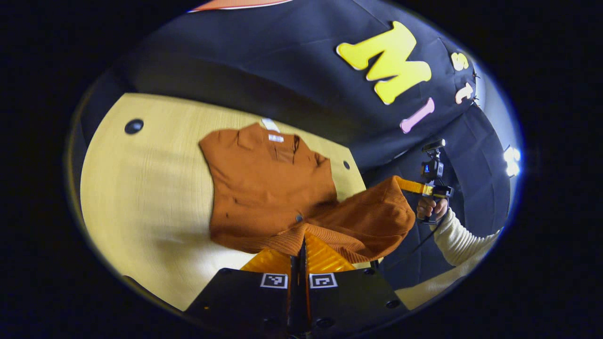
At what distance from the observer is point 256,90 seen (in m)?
0.297

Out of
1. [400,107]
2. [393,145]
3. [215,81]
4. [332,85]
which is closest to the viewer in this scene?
[215,81]

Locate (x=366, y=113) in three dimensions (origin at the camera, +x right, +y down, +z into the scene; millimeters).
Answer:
(235, -243, 473)

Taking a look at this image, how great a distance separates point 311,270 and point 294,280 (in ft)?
0.048

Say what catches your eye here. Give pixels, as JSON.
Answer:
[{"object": "rust-orange knit garment", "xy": [264, 188]}, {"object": "cream sleeve", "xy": [457, 235]}, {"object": "bright lamp", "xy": [511, 160]}, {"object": "wooden table", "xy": [141, 188]}]

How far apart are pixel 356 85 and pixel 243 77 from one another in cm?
29.4

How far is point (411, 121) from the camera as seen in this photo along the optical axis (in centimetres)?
56.3

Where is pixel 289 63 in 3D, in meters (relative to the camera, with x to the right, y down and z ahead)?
(-0.024, -0.262, 0.239)

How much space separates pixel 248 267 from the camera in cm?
7.4

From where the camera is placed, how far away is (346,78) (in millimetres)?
304

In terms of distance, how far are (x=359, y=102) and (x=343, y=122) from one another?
0.122 meters

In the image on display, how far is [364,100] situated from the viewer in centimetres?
40.0

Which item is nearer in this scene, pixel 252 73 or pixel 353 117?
pixel 252 73

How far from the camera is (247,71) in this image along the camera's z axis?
0.233 m

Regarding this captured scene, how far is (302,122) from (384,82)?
0.313 meters

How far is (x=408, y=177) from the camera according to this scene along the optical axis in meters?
0.955

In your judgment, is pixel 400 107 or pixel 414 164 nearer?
pixel 400 107

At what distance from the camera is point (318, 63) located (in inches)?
9.83
